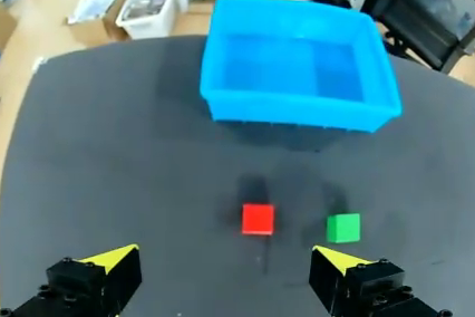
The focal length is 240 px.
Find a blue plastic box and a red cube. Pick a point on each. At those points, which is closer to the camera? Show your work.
Blue plastic box: at (302, 63), depth ≈ 30.8 cm
Red cube: at (258, 215), depth ≈ 23.4 cm
Comparison: 23.4 < 30.8
Closer to the camera: red cube
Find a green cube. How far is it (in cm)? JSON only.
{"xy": [342, 227], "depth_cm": 22.3}
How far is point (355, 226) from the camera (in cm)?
22.2
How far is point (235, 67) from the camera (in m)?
0.312
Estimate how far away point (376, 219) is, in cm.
24.8
